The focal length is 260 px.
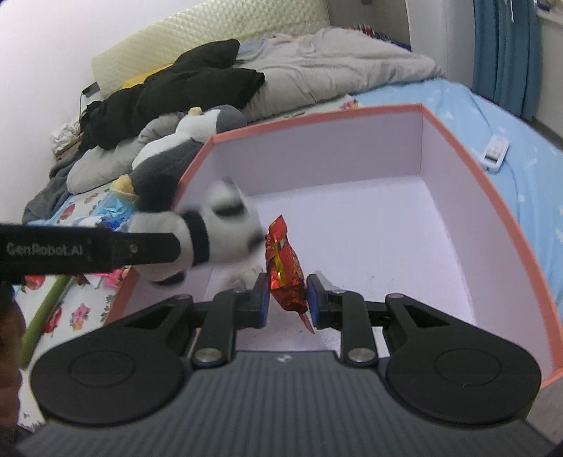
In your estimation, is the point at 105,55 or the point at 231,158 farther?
the point at 105,55

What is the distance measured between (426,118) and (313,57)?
2.173ft

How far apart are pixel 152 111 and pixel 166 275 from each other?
61.7cm

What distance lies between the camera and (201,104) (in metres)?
0.563

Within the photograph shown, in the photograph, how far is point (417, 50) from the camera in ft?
4.539

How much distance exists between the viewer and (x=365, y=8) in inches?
58.23

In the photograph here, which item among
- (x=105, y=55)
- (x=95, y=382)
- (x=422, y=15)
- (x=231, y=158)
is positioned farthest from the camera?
(x=105, y=55)

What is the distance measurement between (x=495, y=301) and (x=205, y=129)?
1.675ft

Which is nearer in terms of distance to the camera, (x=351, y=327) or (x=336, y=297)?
(x=351, y=327)

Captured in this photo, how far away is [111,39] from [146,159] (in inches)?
74.50

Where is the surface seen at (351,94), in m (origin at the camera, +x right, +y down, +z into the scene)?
(0.181, -0.340, 0.649)

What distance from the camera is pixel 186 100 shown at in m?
0.571

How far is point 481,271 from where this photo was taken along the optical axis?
185mm

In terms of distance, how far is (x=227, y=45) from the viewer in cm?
80.1

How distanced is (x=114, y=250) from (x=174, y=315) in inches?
2.38

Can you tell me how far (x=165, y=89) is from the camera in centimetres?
57.0

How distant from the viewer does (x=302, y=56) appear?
817 millimetres

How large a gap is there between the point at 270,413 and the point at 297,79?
2.318ft

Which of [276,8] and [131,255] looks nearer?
[131,255]

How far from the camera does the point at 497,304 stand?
0.495 ft

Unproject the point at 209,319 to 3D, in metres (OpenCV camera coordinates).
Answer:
(-0.024, 0.032, 0.074)

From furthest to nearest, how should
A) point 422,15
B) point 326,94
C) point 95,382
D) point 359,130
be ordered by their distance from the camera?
1. point 422,15
2. point 326,94
3. point 359,130
4. point 95,382

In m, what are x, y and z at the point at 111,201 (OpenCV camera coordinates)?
(-0.306, -0.028, 0.382)
